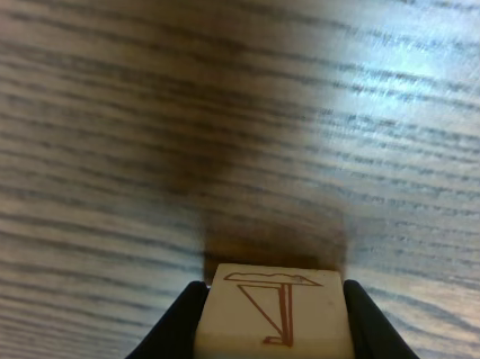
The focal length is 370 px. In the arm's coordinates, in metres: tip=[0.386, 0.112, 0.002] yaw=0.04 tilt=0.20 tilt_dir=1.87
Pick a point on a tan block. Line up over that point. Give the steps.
Tan block: at (274, 331)
Going straight down, the gripper lands at: (261, 285)
Gap right in the image ≈ 0.004 m
Gap up in the image ≈ 0.009 m (measured in the arm's xy plane; from this camera angle, the point appears below the landing spot)
Image right, in the arm's axes = (cos(yaw), sin(yaw)) = (cos(0.04), sin(0.04)) = (0.999, 0.040)
Image up, in the arm's axes = (-sin(yaw), cos(yaw)) = (-0.040, 0.999)
Move = gap right × image right + gap up × image up = 0.004 × (0.999, 0.040) + 0.009 × (-0.040, 0.999) = (0.004, 0.009) m
New position = tip + move = (0.386, 0.112) + (0.004, 0.009) = (0.390, 0.121) m
Distance to move = √(0.004² + 0.009²) = 0.010 m
Lined up already (within 0.02 m)? 0.010 < 0.02, so yes
